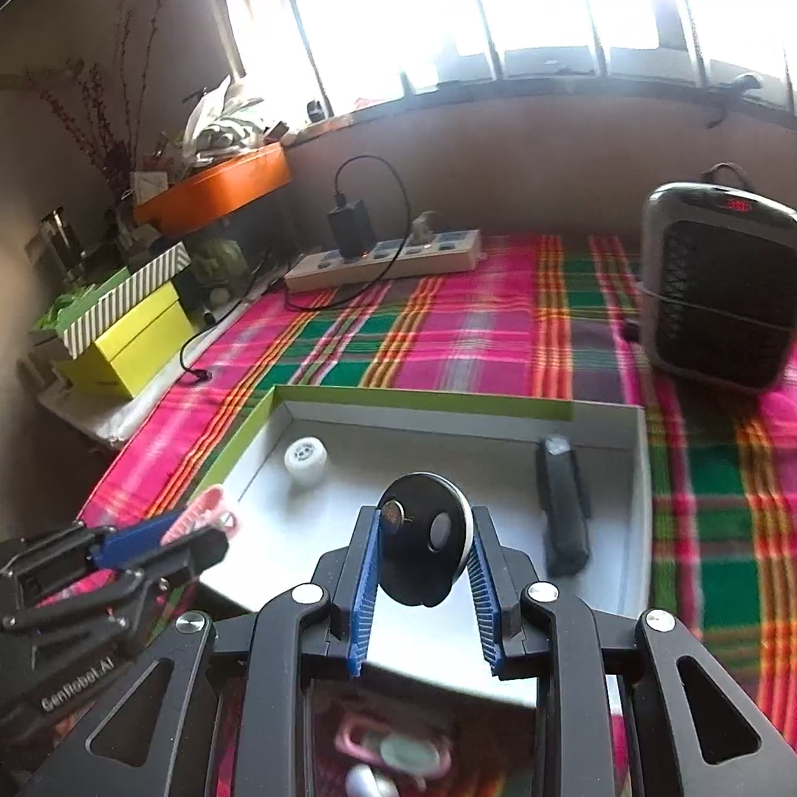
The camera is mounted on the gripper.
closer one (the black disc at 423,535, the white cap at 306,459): the black disc
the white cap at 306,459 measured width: 2.8 centimeters
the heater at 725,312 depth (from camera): 17.3 centimeters
